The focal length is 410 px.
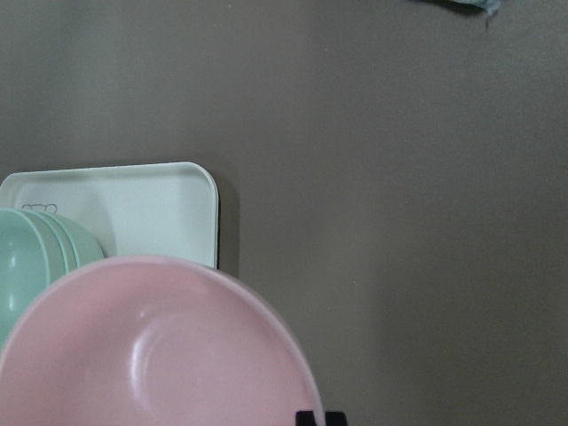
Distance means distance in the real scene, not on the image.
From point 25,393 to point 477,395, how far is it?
26.8cm

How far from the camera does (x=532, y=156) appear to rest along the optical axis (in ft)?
0.89

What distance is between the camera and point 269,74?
35.4cm

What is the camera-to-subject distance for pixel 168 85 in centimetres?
39.9

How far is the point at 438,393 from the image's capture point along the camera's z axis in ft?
0.94

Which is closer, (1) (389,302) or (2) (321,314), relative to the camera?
(1) (389,302)

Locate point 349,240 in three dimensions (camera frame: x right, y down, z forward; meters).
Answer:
(0.050, 0.022, 0.319)

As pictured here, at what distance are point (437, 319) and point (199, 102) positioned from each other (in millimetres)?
275

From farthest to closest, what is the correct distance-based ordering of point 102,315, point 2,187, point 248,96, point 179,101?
point 2,187, point 179,101, point 248,96, point 102,315

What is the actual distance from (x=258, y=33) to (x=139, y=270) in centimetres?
25.1

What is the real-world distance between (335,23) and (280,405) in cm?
28.3

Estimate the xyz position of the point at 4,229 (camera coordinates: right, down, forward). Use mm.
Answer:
(-259, 16, 378)

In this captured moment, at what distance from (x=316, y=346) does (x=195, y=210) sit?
0.16m

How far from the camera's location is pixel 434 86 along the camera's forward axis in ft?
0.98

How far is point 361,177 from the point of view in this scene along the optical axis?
317 millimetres

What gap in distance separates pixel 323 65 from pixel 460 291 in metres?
0.20

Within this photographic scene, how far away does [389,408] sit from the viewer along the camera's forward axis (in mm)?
300

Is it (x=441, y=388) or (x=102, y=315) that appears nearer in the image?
(x=102, y=315)

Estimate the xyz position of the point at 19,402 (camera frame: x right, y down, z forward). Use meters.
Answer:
(-0.119, 0.086, 0.183)

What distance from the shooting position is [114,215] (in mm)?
416

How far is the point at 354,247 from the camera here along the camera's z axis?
0.32 meters

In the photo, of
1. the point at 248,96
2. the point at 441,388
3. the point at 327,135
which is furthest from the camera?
the point at 248,96
